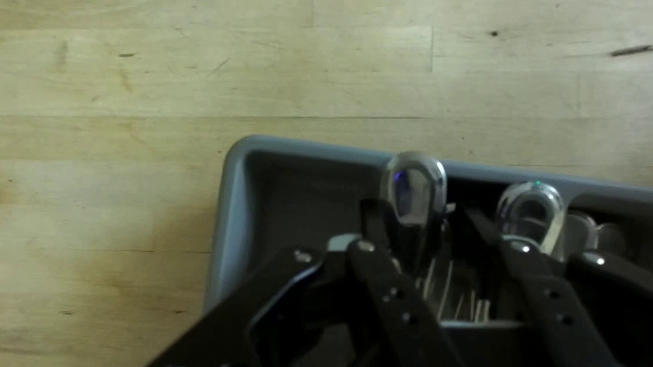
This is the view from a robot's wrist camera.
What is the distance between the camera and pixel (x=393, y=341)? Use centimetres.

about 8.1 centimetres

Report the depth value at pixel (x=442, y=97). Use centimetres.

about 21.2 centimetres

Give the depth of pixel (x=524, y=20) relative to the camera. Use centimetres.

about 21.0 centimetres

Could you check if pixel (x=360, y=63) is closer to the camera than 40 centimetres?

yes

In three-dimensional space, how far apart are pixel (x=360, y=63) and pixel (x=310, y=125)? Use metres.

about 0.040 metres

